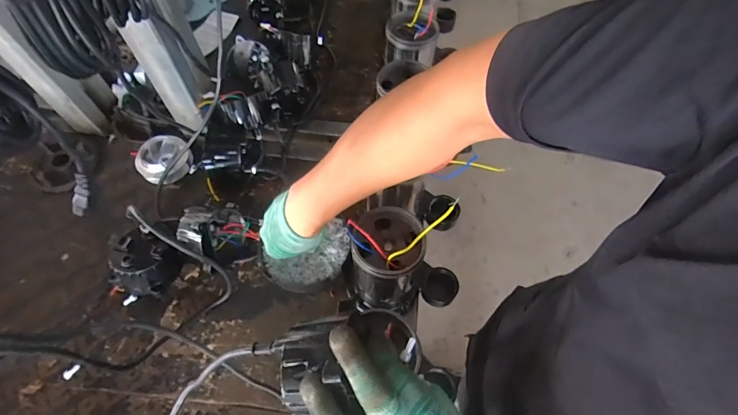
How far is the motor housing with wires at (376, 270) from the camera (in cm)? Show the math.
Opposite edges: (393, 206), (393, 308)
True span ≈ 14.5 cm
Span in the image = 308 − 206 = 102 px
Focal length ≈ 380 px
Depth = focal length × true span / span in the image = 380 × 14.5 / 102 = 54.0 cm
